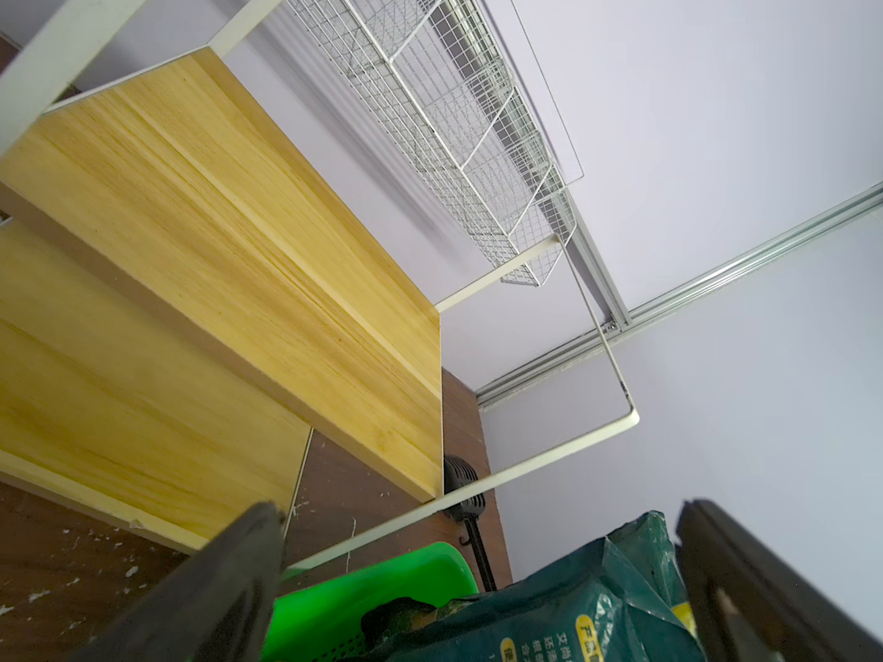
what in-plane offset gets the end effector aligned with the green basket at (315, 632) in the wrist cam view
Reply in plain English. The planar move that aligns the end effector with the green basket is 12.7 centimeters to the left and 29.2 centimeters down.
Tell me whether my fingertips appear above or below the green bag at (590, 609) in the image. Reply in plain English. The fingertips appear above the green bag at (590, 609) in the image.
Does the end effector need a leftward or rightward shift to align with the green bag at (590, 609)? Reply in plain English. To line up with the green bag, the gripper must shift right.
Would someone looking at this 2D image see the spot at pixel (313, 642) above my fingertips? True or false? False.
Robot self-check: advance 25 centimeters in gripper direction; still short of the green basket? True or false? false
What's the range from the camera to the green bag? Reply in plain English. In this image, the depth of the green bag is roughly 22.1 centimeters.
